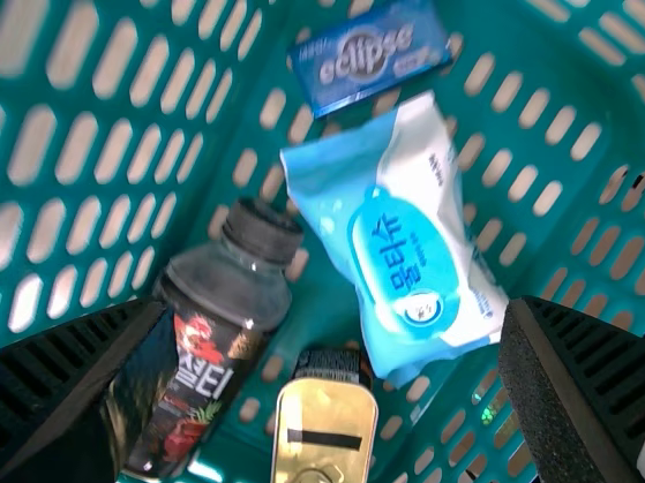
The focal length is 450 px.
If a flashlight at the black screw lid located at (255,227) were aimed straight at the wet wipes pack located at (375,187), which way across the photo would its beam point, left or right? right
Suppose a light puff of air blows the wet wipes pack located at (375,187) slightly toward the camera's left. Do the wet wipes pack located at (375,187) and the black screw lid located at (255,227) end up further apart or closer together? closer together
